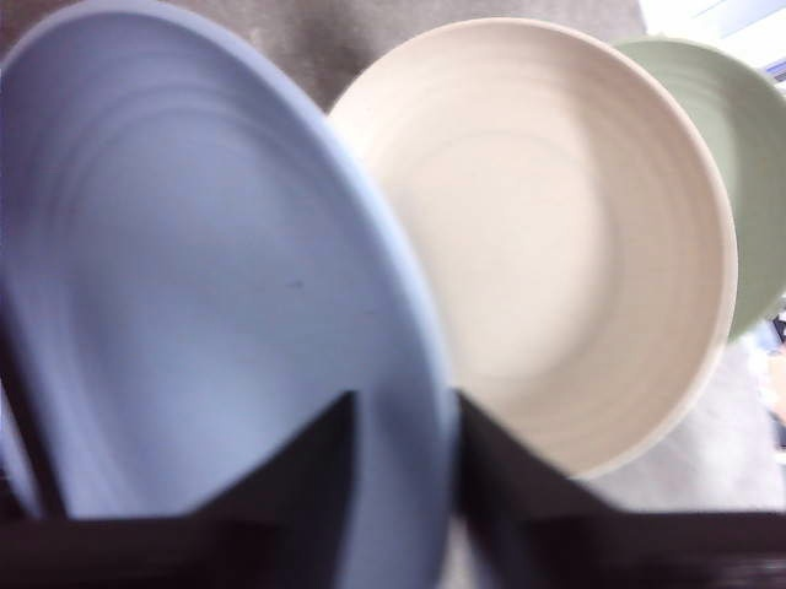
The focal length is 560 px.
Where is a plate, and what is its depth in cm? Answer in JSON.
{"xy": [553, 184], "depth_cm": 24.3}
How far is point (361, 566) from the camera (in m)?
0.132
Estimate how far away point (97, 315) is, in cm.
19.1
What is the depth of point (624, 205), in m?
0.229
